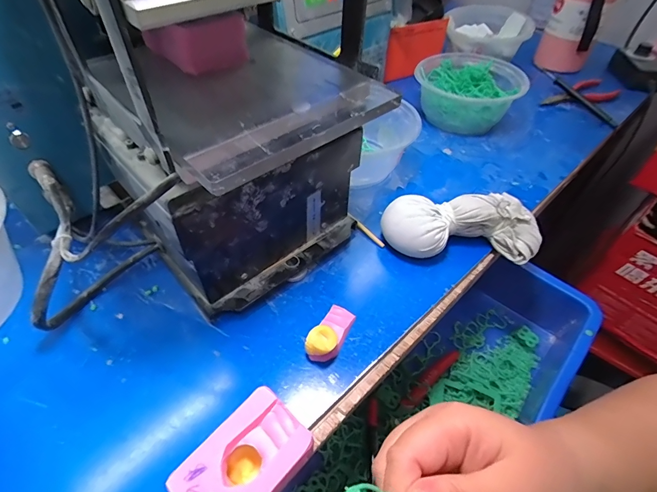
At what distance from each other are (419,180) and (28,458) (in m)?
0.396

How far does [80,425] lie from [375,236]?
264 millimetres

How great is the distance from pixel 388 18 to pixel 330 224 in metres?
0.300

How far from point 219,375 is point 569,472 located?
0.215 metres

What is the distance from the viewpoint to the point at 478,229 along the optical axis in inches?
13.21

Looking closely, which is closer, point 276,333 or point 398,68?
point 276,333

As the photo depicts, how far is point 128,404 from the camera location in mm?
250

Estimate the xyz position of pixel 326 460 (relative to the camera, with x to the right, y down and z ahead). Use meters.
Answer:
(-0.002, 0.202, 0.348)

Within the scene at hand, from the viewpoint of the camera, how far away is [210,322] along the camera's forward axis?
0.948ft

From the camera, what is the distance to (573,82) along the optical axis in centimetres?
55.1

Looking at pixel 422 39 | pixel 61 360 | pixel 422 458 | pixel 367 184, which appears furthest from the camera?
pixel 422 39

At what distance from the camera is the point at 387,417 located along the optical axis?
1.192ft

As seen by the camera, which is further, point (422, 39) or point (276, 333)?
point (422, 39)

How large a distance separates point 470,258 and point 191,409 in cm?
25.9

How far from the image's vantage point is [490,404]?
0.388 meters

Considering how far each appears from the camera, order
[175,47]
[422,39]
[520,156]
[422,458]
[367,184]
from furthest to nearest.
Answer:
1. [422,39]
2. [520,156]
3. [367,184]
4. [175,47]
5. [422,458]

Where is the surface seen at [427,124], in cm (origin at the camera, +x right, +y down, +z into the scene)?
(13.2, -16.1, 49.2)

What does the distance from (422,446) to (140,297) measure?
243mm

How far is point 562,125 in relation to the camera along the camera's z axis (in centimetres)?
50.1

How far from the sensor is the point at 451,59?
49.6cm

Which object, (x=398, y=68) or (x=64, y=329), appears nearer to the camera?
(x=64, y=329)

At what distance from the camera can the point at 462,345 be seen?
0.429 metres

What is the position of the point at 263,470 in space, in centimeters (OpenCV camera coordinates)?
(-3.5, 12.2, 20.1)
